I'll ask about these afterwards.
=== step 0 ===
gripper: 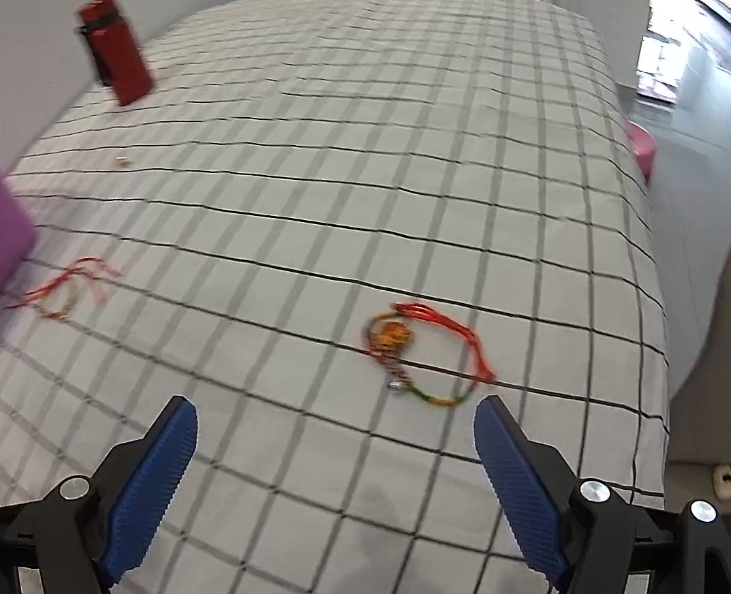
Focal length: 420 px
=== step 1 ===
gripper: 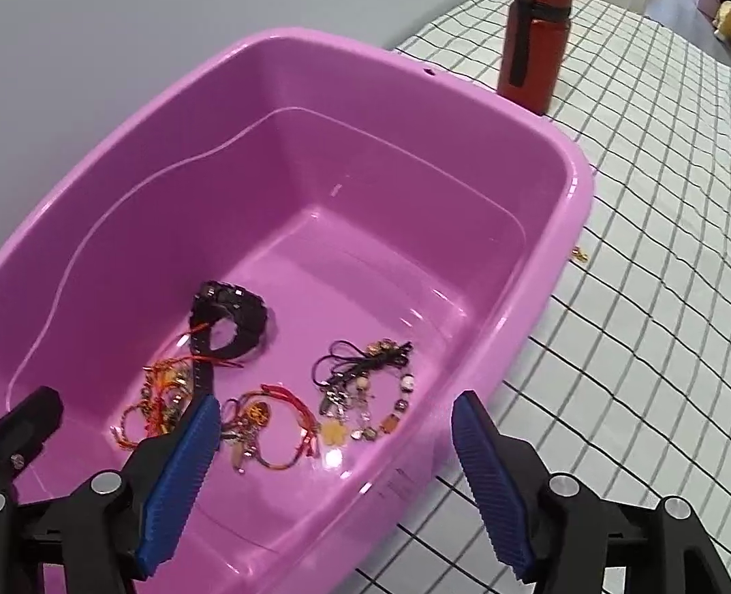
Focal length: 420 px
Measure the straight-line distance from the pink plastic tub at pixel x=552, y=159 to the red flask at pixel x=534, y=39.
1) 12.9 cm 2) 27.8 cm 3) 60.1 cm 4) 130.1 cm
2
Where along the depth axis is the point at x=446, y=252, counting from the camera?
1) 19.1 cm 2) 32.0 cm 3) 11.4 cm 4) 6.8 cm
2
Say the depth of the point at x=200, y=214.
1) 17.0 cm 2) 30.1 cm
2
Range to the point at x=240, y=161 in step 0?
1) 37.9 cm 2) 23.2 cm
1
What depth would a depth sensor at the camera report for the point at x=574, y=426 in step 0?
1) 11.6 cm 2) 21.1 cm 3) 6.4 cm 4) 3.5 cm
2
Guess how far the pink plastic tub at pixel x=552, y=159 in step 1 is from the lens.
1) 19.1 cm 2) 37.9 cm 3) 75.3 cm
1
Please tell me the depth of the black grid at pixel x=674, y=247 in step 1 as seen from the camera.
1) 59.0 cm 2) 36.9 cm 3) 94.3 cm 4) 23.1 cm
2
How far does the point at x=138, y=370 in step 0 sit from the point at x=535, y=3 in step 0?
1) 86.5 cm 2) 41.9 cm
1
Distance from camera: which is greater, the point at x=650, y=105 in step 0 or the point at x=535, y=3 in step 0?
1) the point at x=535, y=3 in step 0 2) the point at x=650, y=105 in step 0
2
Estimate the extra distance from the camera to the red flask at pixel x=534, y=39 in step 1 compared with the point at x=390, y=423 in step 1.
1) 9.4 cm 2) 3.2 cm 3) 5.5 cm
3
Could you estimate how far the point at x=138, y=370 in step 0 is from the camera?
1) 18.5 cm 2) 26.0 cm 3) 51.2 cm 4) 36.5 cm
2
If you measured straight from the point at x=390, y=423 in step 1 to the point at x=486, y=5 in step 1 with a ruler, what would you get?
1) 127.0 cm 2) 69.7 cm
2
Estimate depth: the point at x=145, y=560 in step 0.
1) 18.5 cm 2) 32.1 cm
1
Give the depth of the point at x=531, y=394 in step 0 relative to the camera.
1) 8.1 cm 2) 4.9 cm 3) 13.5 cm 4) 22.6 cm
4
